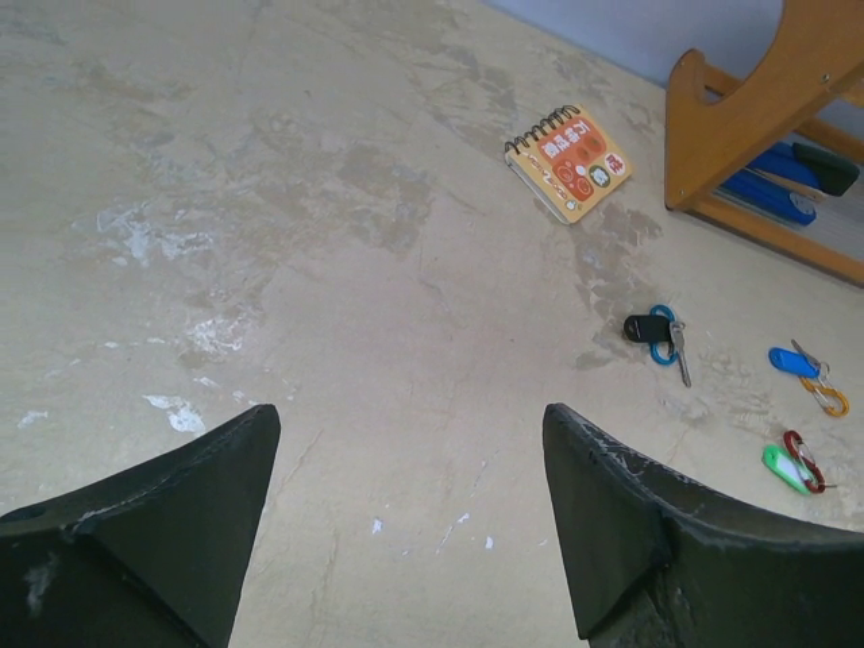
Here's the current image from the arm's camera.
[request] Is the blue-tagged key at (787, 361) to your left, gripper-wise? Answer yes or no.
[reply] no
[request] what's the forward distance to the red clip at (793, 442) from the fingertips along the tool axis
[reply] approx. 13.2 centimetres
[request] What lateral correction lines the TCP up with the green tag at (780, 465)?
[reply] right 27.9 centimetres
[request] L/R offset to the red clip at (793, 442) from the tips?
[reply] right 29.6 centimetres
[request] I want to know the distance between the gripper fingertips and the black-tagged key at (650, 330).
[reply] approx. 31.2 centimetres
[request] After going 30 centimetres forward, am I still short of the green tag at (780, 465)? Answer yes or no.
[reply] no
